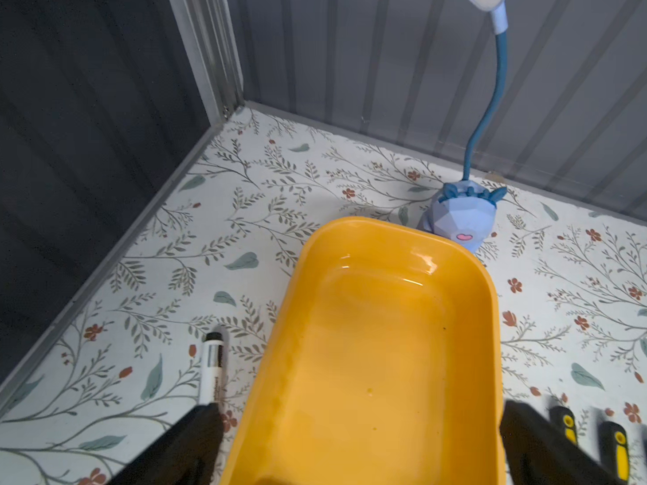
Input: Straight-line distance, gripper fingertips to the storage box at column 396, row 243, in centimeters?
Output: 19.3
